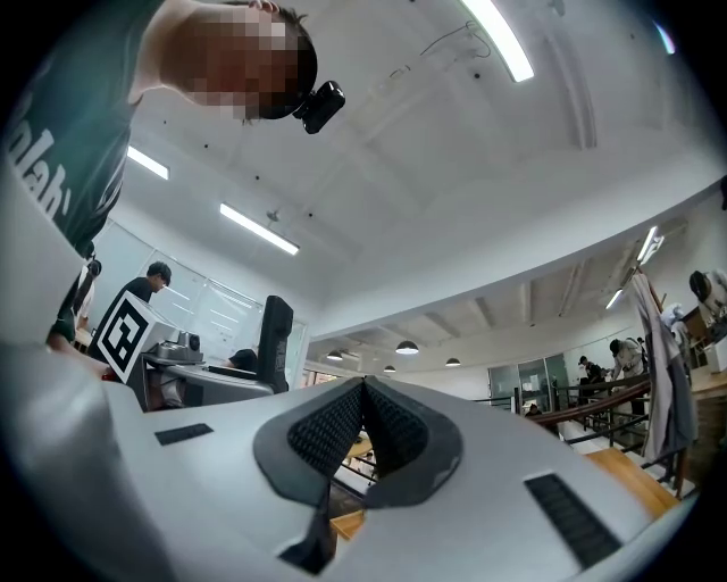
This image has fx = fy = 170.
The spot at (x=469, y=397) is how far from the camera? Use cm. The spot at (x=469, y=397) sits about 534.6 cm away.
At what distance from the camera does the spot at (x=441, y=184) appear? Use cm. Approximately 223.4 cm.
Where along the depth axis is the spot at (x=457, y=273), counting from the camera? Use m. Roughly 1.769 m from the viewpoint.
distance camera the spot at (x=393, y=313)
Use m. It's roughly 2.201 m from the lens.
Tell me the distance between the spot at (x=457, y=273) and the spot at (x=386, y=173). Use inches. Best guess: 67.5 in.
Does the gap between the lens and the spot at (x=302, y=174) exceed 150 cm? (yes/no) Yes
